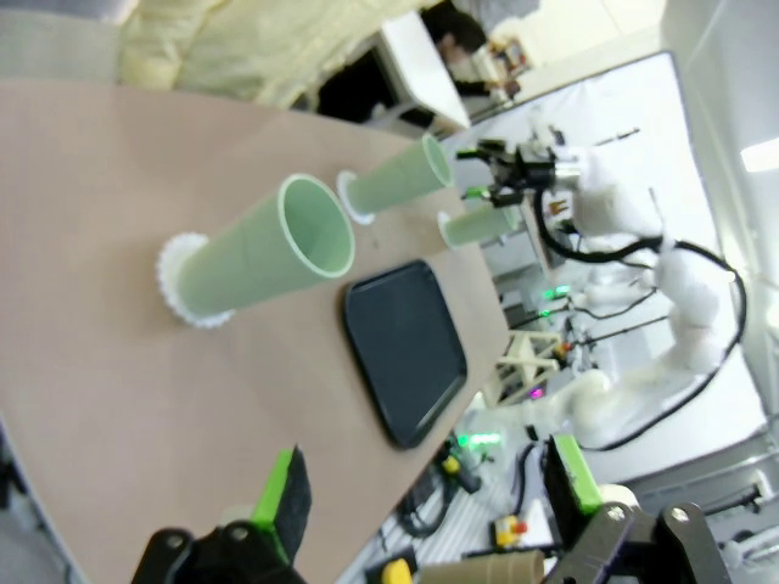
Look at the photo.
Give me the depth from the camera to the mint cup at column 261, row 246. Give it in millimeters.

323 mm

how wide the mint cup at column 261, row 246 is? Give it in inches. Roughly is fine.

3 in

